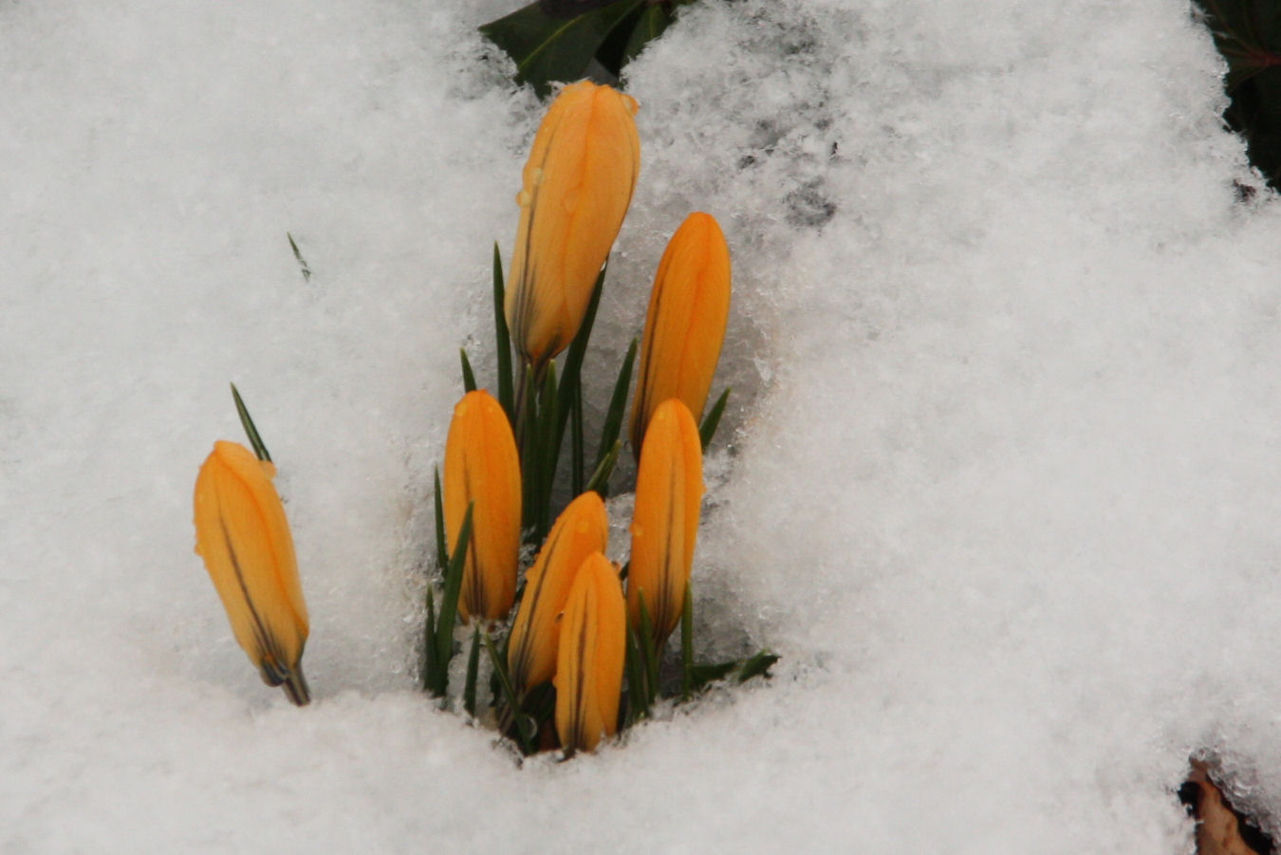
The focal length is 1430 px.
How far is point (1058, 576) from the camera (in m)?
0.202
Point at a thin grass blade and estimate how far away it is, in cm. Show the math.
Location: (502, 341)
Edges: (494, 241), (512, 430)
Span in pixels = sqrt((512 - 494)^2 + (430 - 241)^2) = 190 px
True span ≈ 2.8 cm
Distance = focal length * true span / span in pixels = 1430 * 2.8 / 190 = 21.1 cm
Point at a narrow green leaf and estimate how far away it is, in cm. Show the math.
Location: (451, 600)
Edges: (438, 695), (472, 503)
Span in pixels = sqrt((472 - 438)^2 + (695 - 503)^2) = 195 px
True span ≈ 2.6 cm
Distance = focal length * true span / span in pixels = 1430 * 2.6 / 195 = 19.1 cm
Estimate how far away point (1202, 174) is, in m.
0.237
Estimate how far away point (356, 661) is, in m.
0.210
